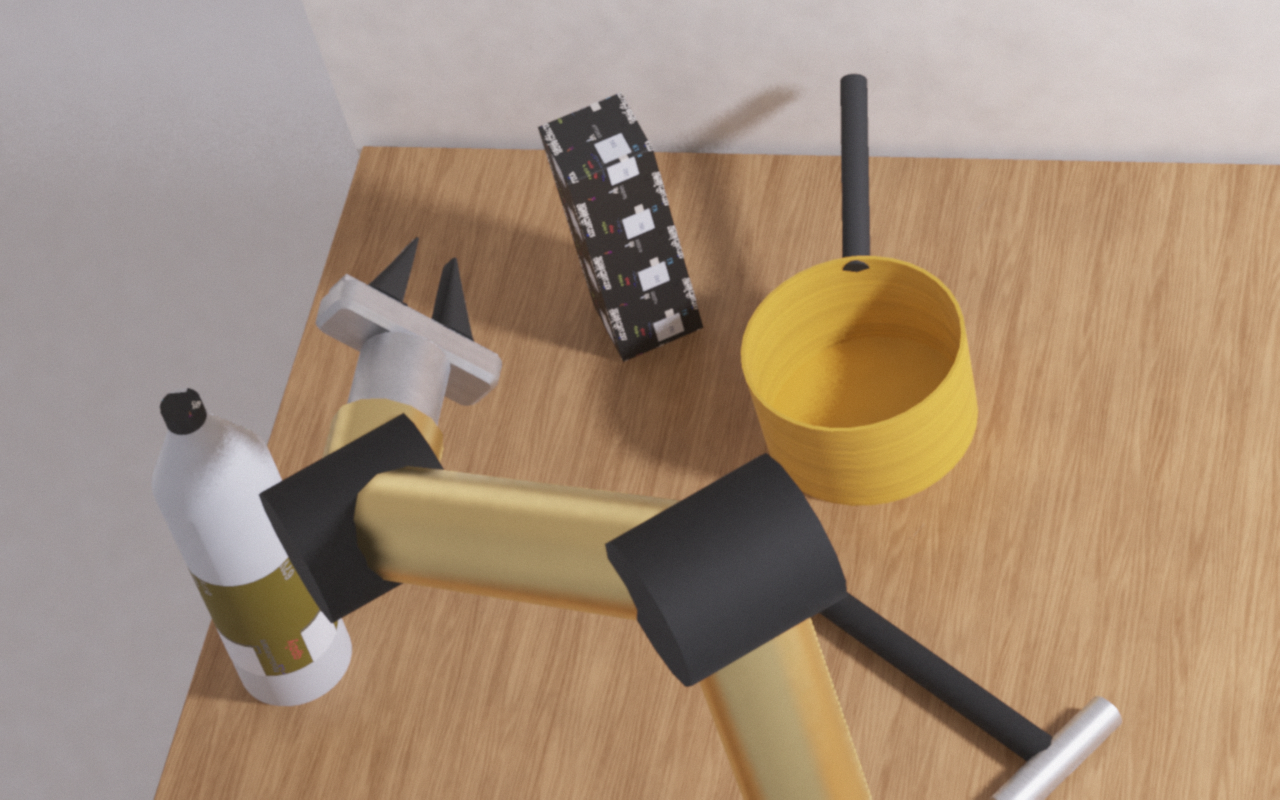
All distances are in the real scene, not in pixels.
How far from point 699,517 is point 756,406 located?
0.679 m

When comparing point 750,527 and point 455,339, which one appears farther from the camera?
point 455,339

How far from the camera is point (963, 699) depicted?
279.1cm

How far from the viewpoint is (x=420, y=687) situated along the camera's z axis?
2.920 metres

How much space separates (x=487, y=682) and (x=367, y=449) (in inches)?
17.37

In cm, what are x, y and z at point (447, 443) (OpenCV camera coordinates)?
(-15.1, 3.4, 306.5)

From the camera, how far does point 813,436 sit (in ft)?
9.476

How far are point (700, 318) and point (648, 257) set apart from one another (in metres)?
0.094

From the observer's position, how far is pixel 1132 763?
2.757m

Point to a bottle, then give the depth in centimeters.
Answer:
(242,555), 279.0 centimeters

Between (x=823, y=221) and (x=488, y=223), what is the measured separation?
0.281m

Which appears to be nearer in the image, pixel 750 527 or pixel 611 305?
pixel 750 527

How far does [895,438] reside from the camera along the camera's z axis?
2886 millimetres

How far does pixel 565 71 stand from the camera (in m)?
3.173

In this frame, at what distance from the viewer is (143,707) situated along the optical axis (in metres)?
4.070

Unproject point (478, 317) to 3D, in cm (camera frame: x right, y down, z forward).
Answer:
(-13.0, -6.6, 314.2)

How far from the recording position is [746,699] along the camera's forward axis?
2316 mm

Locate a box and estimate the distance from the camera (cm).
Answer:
(621, 225), 297.2 cm

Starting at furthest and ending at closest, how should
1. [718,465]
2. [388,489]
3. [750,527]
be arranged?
[718,465], [388,489], [750,527]
